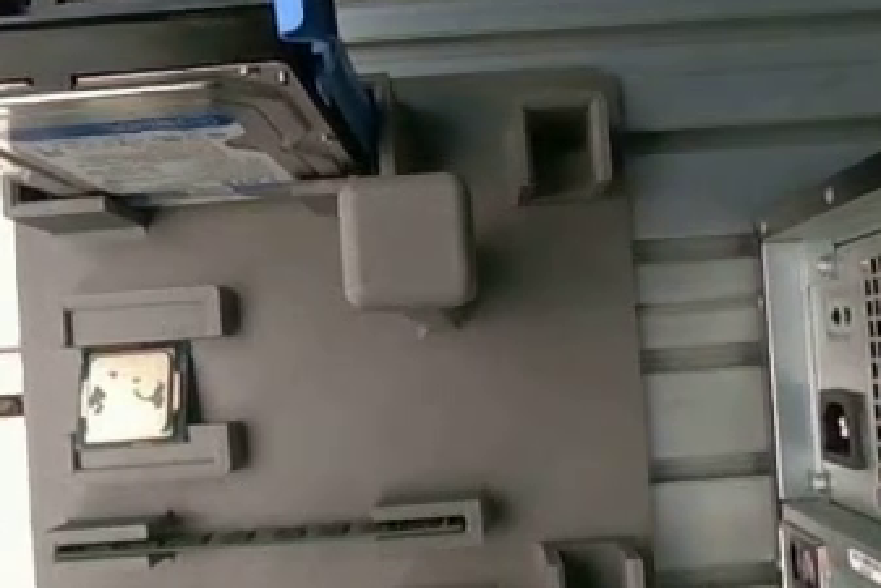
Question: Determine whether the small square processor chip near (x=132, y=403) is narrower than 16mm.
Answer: no

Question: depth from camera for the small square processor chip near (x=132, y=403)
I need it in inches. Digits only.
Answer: 13.9

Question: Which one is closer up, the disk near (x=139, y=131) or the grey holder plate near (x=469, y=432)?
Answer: disk

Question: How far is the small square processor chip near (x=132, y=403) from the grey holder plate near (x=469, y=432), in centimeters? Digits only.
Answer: 11.6

